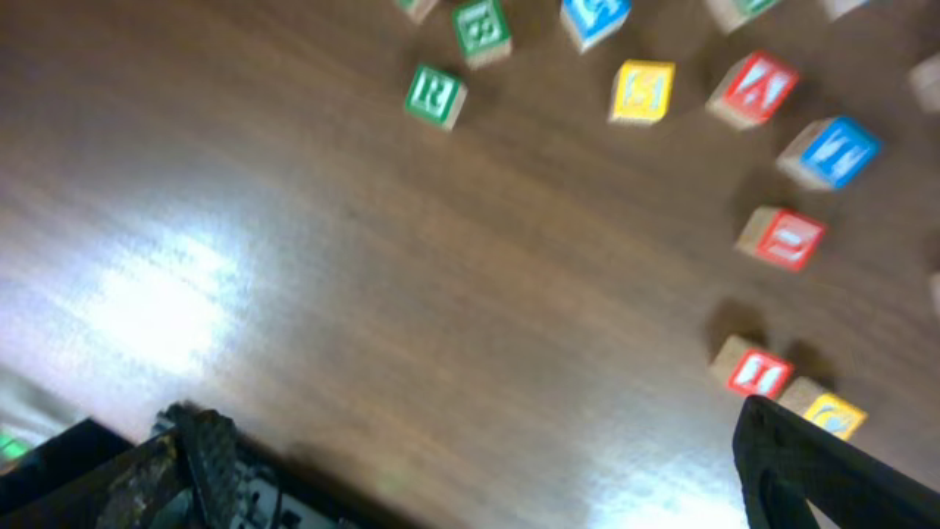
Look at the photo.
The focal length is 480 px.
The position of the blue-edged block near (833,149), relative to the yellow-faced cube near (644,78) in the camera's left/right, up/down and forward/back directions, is 109 mm right, 45 mm down and 9 mm back.
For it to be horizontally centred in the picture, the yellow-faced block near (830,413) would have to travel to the left.
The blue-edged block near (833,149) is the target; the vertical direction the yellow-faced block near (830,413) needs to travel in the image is up.
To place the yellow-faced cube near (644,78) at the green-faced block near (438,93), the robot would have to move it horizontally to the left in the image.
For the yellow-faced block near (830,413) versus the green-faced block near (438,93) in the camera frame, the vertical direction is down.
